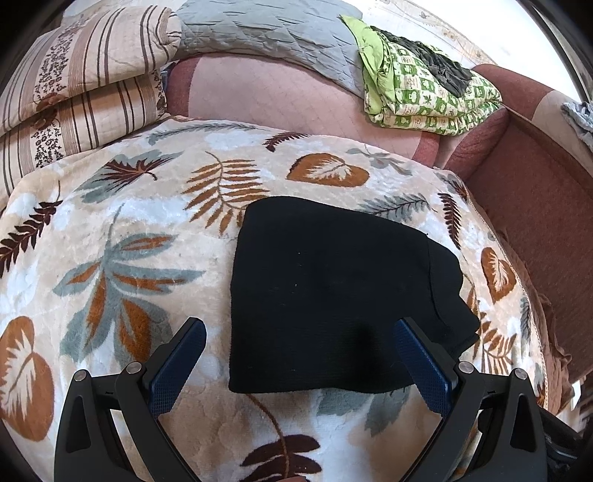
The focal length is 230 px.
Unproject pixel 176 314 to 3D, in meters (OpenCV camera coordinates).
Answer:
(-0.092, 0.046, 0.148)

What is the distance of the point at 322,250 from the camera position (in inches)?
6.40

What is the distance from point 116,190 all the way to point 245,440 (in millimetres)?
293

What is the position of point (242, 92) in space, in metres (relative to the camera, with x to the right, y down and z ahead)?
(-0.140, -0.390, 0.442)

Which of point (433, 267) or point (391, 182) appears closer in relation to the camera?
point (433, 267)

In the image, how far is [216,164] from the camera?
294 mm

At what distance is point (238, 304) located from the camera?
0.136m

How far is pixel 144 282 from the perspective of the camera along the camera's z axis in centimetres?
15.2

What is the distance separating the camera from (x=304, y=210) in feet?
0.582

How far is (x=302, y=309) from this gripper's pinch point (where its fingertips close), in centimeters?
0.8

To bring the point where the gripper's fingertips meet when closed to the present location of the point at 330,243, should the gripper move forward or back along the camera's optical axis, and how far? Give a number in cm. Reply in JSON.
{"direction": "forward", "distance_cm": 3.6}

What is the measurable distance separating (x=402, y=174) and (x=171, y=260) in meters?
0.452

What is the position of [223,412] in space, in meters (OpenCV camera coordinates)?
(-0.049, 0.103, 0.114)

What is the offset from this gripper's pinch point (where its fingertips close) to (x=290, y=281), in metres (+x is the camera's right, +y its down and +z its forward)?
(-0.006, -0.015, 0.018)

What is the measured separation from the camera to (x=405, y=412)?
139mm

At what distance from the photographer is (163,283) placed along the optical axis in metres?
0.159

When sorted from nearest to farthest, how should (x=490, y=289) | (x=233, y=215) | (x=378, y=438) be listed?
(x=378, y=438) < (x=233, y=215) < (x=490, y=289)

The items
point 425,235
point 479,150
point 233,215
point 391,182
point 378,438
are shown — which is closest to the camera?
point 378,438

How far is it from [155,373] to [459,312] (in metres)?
0.229

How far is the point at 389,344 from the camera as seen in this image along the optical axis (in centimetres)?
13.3

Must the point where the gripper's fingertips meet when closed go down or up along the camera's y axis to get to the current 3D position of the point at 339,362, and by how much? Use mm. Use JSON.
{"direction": "down", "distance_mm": 31}

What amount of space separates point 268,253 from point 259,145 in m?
0.288

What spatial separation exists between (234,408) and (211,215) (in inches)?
7.22

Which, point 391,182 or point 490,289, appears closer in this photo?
point 490,289

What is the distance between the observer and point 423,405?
14.3 cm

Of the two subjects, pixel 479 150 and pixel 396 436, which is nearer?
pixel 396 436

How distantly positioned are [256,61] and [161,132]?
294 mm
